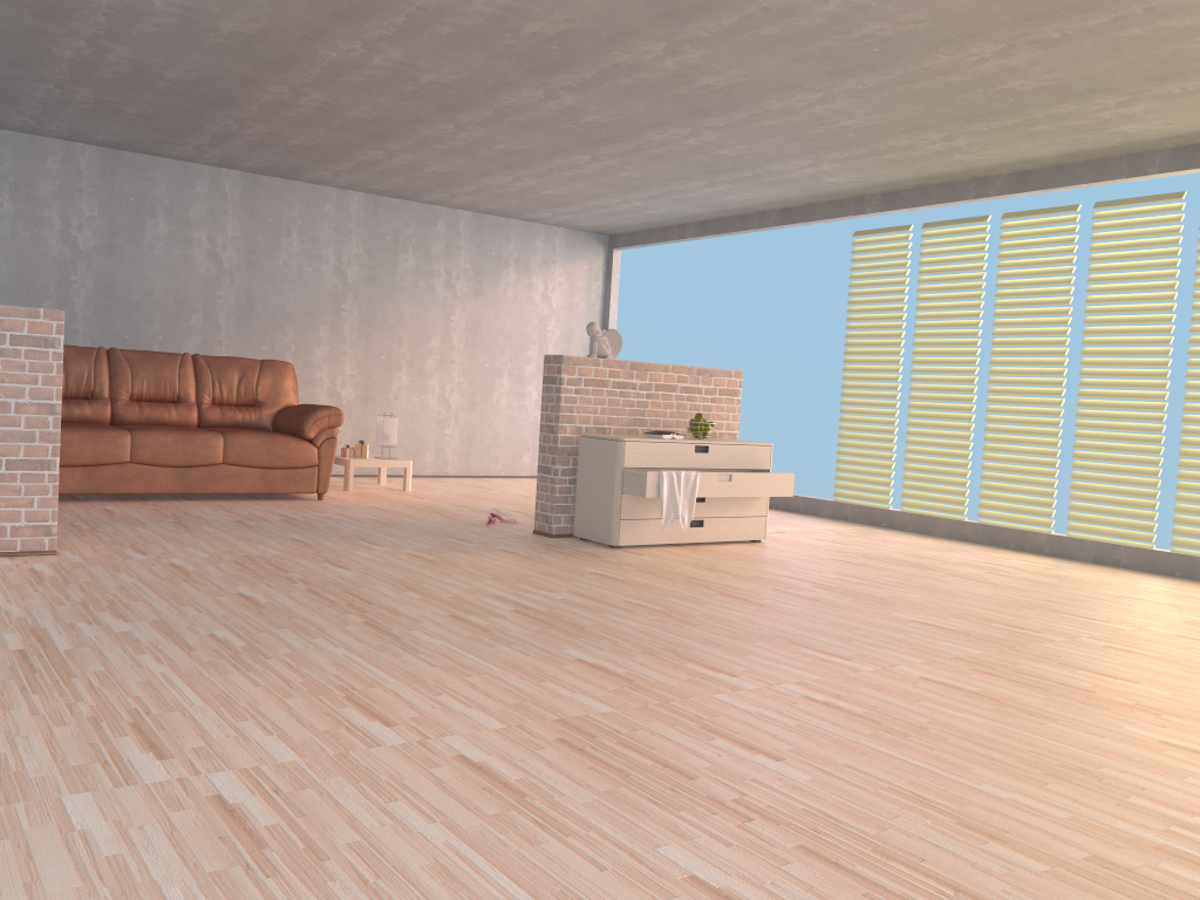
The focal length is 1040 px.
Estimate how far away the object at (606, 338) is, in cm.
621.8
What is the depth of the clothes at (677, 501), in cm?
567.5
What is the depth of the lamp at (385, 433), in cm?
832.4
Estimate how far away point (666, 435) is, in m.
6.049
